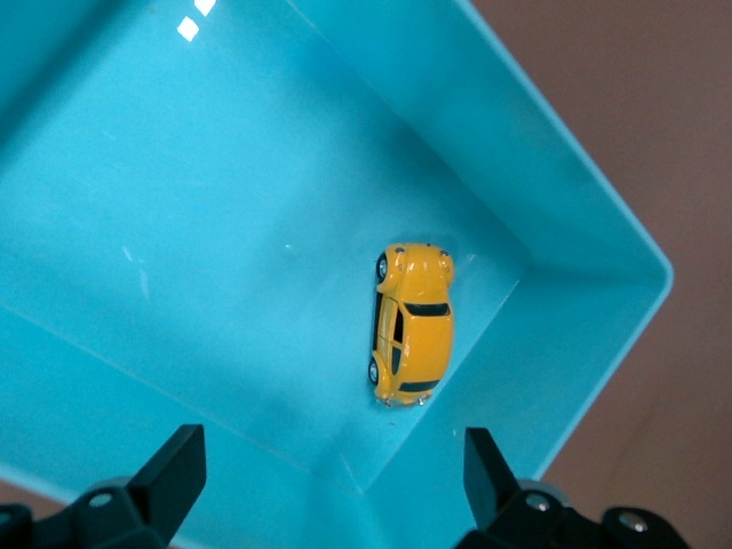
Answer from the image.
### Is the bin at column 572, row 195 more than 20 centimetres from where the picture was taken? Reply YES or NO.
YES

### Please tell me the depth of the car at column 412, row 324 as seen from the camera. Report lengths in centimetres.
26.4 centimetres

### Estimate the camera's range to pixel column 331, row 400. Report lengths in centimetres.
29.3 centimetres

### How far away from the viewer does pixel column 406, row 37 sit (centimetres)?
21.1 centimetres

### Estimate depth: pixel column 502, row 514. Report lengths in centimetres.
10.1 centimetres

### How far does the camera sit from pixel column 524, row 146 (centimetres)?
23.0 centimetres

